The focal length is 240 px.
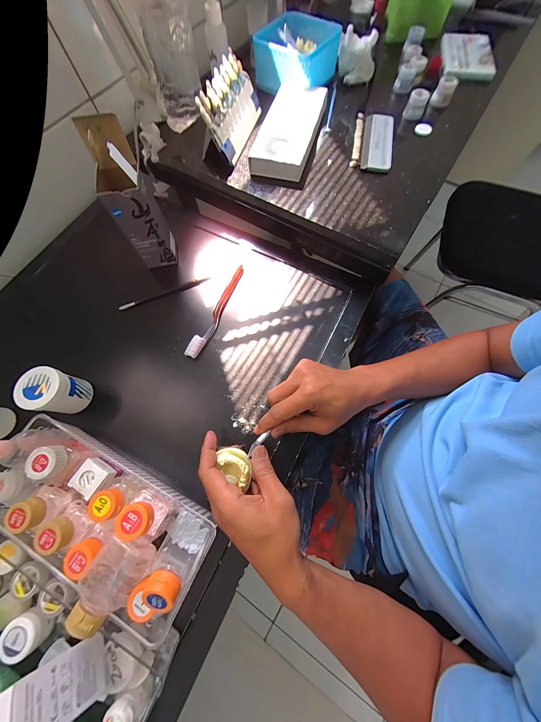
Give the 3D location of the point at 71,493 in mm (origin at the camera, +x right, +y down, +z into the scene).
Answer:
(-240, 159, 285)

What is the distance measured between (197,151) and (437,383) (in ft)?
2.123

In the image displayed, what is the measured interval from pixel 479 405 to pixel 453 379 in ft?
0.173

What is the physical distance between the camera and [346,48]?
432mm

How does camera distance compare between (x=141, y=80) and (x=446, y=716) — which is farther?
(x=141, y=80)

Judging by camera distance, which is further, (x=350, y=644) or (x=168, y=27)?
(x=168, y=27)

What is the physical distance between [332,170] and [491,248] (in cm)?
73.2

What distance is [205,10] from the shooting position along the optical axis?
395 millimetres

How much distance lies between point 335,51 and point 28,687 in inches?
36.58

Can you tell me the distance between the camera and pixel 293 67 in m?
0.426

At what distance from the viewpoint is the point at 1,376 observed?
461 mm

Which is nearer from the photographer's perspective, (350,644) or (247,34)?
(350,644)

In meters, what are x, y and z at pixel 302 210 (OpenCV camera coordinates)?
(0.051, -0.241, 0.377)

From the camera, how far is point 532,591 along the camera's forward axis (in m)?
0.158

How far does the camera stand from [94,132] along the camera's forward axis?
0.299m

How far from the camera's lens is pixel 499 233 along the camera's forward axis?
0.772 meters

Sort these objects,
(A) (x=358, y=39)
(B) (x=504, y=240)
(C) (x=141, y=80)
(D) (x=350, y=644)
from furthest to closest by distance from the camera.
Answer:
(B) (x=504, y=240)
(A) (x=358, y=39)
(C) (x=141, y=80)
(D) (x=350, y=644)

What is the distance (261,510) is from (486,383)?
0.326 m

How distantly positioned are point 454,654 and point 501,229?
1062mm

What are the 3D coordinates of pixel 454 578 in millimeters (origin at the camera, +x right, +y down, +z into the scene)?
(197, 232, 252)

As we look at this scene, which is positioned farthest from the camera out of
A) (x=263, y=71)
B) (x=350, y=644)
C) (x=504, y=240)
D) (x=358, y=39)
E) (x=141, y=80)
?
(x=504, y=240)

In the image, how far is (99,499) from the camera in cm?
25.2

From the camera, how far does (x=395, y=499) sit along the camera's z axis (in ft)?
1.031
